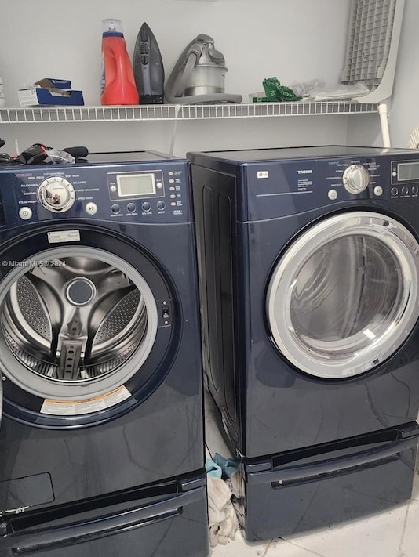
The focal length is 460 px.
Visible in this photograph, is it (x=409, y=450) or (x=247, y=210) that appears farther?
(x=409, y=450)

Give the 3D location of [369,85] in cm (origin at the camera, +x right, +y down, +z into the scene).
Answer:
(71, -85, 198)

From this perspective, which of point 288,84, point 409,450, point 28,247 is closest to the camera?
point 28,247

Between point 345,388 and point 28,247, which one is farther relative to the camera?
point 345,388

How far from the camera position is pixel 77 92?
5.55 ft

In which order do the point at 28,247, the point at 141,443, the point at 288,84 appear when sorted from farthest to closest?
the point at 288,84 > the point at 141,443 > the point at 28,247

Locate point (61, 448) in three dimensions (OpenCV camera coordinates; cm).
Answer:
(-43, 50, 136)

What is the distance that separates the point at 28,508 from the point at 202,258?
1058 millimetres

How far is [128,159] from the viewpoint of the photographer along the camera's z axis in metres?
1.39

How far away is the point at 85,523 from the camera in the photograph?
1.45m

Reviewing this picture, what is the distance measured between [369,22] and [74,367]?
6.12 ft

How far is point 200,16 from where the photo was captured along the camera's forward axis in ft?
6.40

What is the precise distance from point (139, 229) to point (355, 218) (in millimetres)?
642

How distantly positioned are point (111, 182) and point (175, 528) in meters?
1.15

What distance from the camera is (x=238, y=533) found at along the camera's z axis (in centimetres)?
175

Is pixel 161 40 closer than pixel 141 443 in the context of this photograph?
No

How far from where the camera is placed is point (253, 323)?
1.40m

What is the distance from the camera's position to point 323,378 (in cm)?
152

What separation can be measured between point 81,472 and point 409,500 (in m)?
1.29

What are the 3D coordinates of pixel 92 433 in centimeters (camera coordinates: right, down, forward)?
(-34, 46, 136)

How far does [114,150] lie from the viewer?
2.03 m

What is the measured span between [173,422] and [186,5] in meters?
1.69

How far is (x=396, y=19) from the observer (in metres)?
1.81
